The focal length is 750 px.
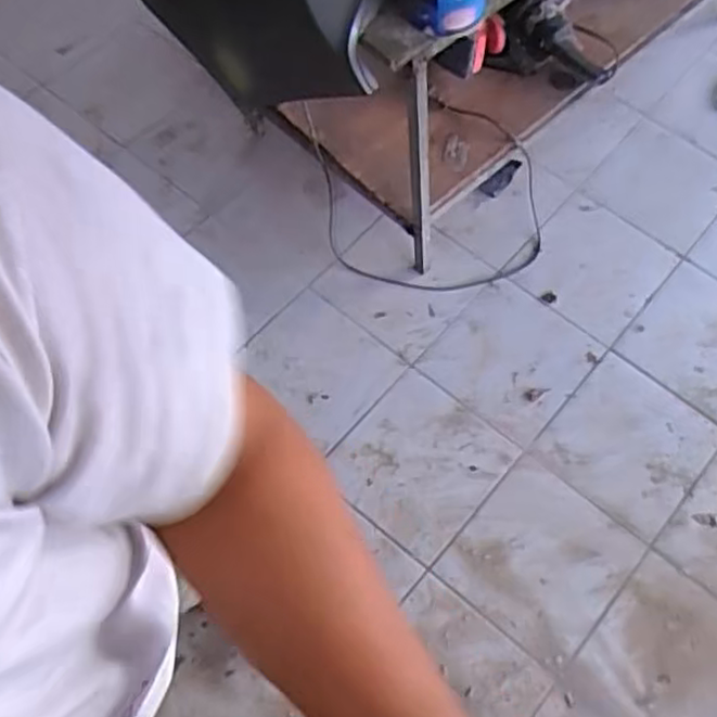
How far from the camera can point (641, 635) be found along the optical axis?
126.8cm

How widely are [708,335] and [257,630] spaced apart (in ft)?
4.65

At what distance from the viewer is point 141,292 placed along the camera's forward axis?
0.28m

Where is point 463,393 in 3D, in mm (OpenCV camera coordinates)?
(224, 73, 1528)

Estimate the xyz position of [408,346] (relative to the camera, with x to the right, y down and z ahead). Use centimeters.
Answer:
(11.4, -2.4, 159.1)

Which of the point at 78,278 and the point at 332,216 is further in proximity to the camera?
the point at 332,216

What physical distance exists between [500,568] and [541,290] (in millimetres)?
615

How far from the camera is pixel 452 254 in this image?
5.459 feet

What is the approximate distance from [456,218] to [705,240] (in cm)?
57.9

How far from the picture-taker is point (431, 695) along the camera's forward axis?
34.4cm

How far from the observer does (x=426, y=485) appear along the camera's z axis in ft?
4.78

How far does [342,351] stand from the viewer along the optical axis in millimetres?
1624

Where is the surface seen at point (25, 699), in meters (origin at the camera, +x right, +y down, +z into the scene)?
(-0.114, 0.119, 0.278)

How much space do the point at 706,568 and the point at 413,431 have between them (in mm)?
622

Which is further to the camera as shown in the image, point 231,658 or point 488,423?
point 488,423

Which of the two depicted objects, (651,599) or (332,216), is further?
(332,216)

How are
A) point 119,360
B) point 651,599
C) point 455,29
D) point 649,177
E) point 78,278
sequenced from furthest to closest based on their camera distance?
point 649,177, point 651,599, point 455,29, point 119,360, point 78,278

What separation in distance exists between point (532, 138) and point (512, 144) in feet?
0.23

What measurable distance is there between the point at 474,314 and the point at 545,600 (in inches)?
24.12

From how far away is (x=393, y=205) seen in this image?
1577 millimetres

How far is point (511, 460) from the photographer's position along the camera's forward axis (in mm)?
1439

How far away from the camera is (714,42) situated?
1833mm

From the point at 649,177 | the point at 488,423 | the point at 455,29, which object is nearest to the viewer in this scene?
the point at 455,29
